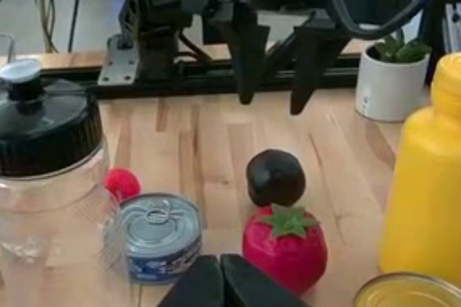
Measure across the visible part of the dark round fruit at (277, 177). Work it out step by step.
True span ≈ 5.3 cm
Edges: (246, 177), (304, 177)
Span in pixels = 304 - 246 = 58 px
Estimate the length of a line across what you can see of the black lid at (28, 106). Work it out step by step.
True span ≈ 5.5 cm
Edges: (20, 60), (41, 173)
Span in pixels = sqrt((41 - 20)^2 + (173 - 60)^2) = 115 px
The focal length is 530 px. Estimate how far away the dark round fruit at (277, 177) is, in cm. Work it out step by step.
Depth = focal length * true span / span in pixels = 530 * 5.3 / 58 = 48.4 cm
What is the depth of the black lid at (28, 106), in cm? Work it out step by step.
Depth = focal length * true span / span in pixels = 530 * 5.5 / 115 = 25.3 cm
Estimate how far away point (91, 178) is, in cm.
26.5
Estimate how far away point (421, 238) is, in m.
0.380
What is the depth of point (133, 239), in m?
0.435
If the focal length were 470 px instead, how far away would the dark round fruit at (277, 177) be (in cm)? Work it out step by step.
Depth = focal length * true span / span in pixels = 470 * 5.3 / 58 = 42.9 cm
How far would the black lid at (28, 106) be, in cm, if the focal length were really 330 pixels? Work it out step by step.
Depth = focal length * true span / span in pixels = 330 * 5.5 / 115 = 15.8 cm
